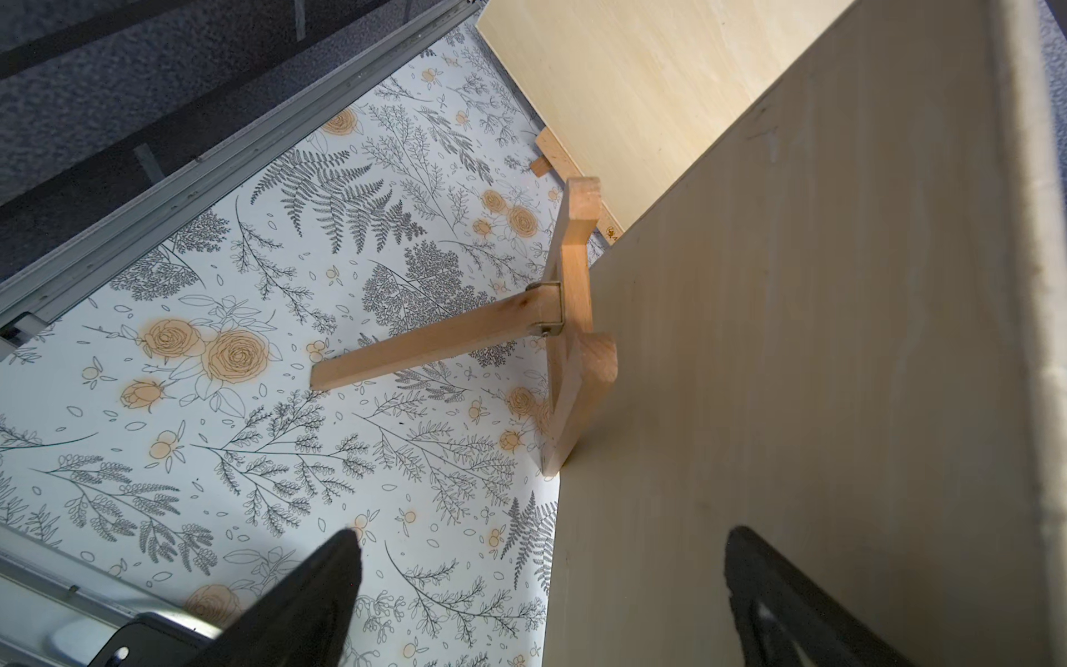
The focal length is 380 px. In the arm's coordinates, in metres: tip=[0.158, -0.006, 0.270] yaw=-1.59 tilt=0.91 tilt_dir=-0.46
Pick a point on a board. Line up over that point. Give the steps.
Board: at (831, 295)
Spot straight below the gripper: (389, 492)
Offset right in the image ≈ 0.067 m
Offset up in the image ≈ 0.059 m
Image right, in the arm's axes = (cos(yaw), sin(yaw)) = (cos(-1.59), sin(-1.59)) = (-0.019, -1.000)
Image up, in the arm's axes = (-sin(yaw), cos(yaw)) = (1.000, -0.019)
Move = offset right × image right + offset up × image up = 0.067 × (-0.019, -1.000) + 0.059 × (1.000, -0.019) = (0.058, -0.068) m
Target = tip + move = (0.158, -0.006) + (0.058, -0.068) = (0.216, -0.074) m
Length of the move = √(0.058² + (-0.068)²) = 0.089 m
Lined up to begin with (within 0.02 m)? 0.089 ≥ 0.02, so no
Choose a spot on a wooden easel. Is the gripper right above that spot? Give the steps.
Wooden easel: at (550, 311)
Spot straight below the gripper: (389, 492)
Offset right in the image ≈ 0.038 m
Offset up in the image ≈ 0.087 m
Image right, in the arm's axes = (cos(yaw), sin(yaw)) = (cos(-1.59), sin(-1.59)) = (-0.019, -1.000)
Image up, in the arm's axes = (-sin(yaw), cos(yaw)) = (1.000, -0.019)
Move = offset right × image right + offset up × image up = 0.038 × (-0.019, -1.000) + 0.087 × (1.000, -0.019) = (0.086, -0.040) m
Target = tip + move = (0.158, -0.006) + (0.086, -0.040) = (0.244, -0.046) m
Length of the move = √(0.086² + (-0.040)²) = 0.095 m
Lined up (within 0.02 m)? 0.095 ≥ 0.02, so no
